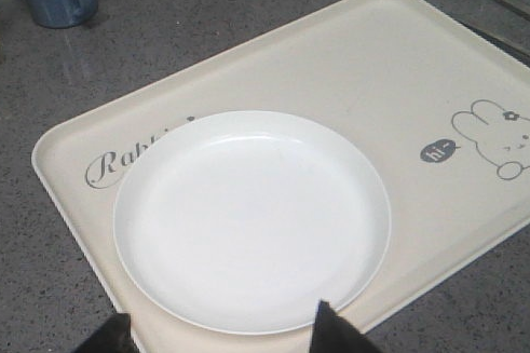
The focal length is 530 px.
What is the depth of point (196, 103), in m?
0.442
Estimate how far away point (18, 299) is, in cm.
34.3
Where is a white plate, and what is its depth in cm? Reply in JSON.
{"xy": [253, 215], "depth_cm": 36.9}
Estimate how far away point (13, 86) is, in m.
0.468
